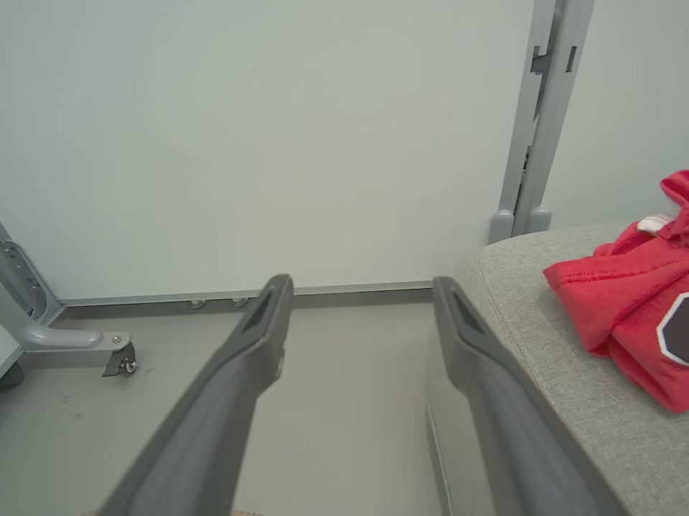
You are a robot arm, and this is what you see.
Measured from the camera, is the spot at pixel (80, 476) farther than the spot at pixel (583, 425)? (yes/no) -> Yes.
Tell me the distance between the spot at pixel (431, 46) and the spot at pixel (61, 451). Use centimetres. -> 86.1
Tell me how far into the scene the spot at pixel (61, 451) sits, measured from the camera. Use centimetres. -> 57.0
